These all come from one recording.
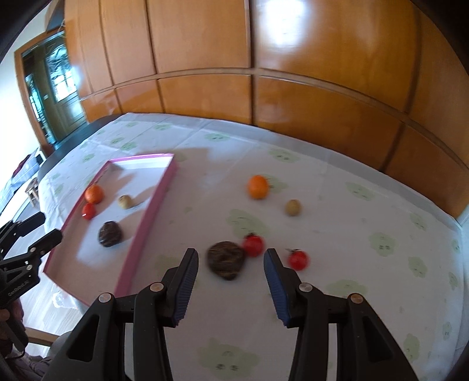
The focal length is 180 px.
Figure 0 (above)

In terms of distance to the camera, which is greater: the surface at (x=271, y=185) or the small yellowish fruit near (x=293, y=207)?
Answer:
I think the surface at (x=271, y=185).
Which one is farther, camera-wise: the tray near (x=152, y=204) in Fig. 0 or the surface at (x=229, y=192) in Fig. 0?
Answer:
The surface at (x=229, y=192) in Fig. 0 is the more distant one.
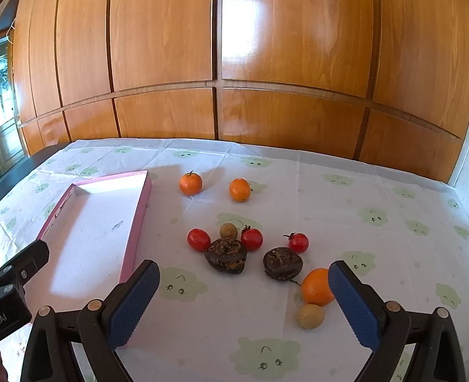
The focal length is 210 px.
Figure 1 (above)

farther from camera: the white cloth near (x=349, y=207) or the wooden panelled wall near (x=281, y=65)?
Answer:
The more distant is the wooden panelled wall.
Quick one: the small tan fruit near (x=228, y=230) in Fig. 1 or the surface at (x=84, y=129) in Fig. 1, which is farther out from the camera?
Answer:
The surface at (x=84, y=129) in Fig. 1 is further away.
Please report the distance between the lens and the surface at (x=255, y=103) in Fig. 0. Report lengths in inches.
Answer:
It's 17.0 inches away.
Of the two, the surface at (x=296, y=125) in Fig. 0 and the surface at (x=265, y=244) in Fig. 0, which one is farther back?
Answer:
the surface at (x=296, y=125) in Fig. 0
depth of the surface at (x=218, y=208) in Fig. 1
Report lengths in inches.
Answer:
The camera is 12.8 inches from the surface at (x=218, y=208) in Fig. 1.
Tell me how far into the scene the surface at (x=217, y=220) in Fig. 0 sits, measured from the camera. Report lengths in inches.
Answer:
The depth is 10.7 inches.
